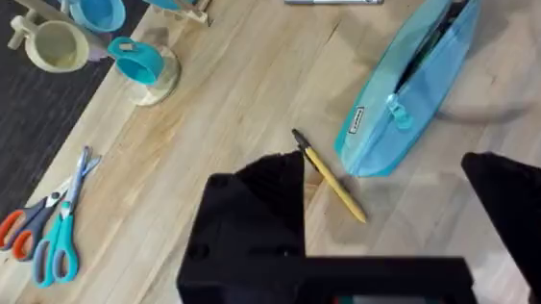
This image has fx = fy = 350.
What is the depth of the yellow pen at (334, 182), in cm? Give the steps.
Real span ~ 14.8 cm
Edges: (292, 129), (365, 222)
Span in the image = sqrt((365 - 292)**2 + (222 - 129)**2) = 118 px
Depth = focal length * real span / span in the image = 350 * 14.8 / 118 = 43.9 cm
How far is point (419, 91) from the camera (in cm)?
35.3
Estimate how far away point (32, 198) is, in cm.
56.1
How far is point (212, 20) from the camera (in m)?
0.544
